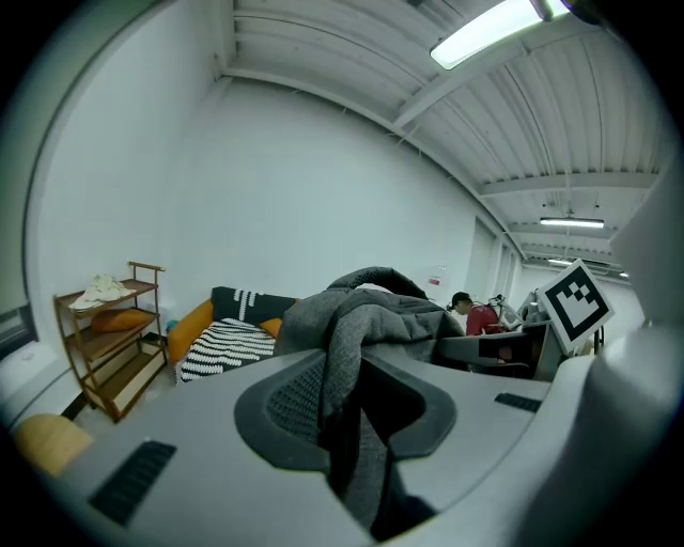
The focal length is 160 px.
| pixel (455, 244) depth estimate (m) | 2.69 |
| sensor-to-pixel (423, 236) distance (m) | 2.35 |
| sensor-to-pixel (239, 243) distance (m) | 1.48 |
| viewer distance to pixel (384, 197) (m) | 2.01 |
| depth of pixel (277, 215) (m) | 1.58 |
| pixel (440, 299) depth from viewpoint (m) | 2.38 |
